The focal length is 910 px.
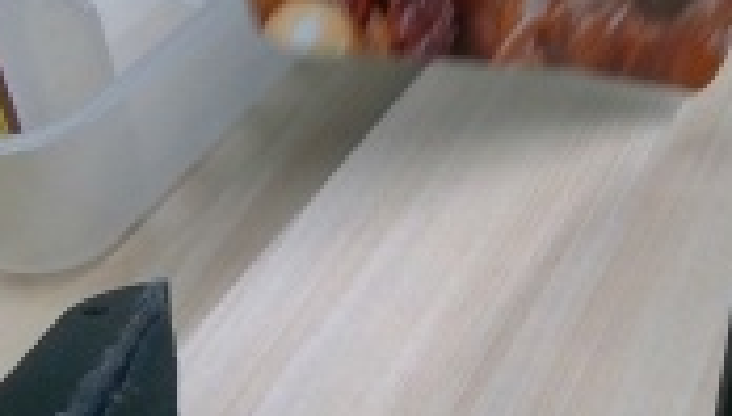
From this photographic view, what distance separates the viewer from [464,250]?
0.729ft

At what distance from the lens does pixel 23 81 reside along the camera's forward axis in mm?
203

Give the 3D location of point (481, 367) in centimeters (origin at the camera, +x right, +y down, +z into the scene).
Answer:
(2.6, 3.6, 19.9)

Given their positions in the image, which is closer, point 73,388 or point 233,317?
point 73,388

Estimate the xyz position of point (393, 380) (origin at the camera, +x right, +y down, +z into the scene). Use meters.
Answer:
(0.006, 0.038, 0.196)

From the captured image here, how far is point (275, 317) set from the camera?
20.5 centimetres

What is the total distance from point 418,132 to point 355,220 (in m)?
0.04

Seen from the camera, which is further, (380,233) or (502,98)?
(502,98)

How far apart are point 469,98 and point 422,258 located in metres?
0.06

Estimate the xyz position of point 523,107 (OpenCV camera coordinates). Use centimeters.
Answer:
(4.4, -2.8, 26.0)

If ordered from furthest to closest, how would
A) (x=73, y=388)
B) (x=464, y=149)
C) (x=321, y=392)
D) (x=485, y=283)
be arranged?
(x=464, y=149)
(x=485, y=283)
(x=321, y=392)
(x=73, y=388)

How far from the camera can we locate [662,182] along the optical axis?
0.24 m

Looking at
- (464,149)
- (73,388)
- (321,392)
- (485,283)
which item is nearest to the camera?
(73,388)

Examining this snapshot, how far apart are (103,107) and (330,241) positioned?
6.8 centimetres

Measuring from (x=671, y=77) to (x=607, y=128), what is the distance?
0.02 meters

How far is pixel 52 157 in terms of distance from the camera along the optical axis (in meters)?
0.17

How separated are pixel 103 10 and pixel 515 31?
0.13 metres

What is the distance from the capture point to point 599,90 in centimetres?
26.6

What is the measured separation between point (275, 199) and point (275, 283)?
2.7cm

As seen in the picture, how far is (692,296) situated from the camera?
0.22 m

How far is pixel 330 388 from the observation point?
19.3cm

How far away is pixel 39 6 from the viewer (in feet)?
0.60
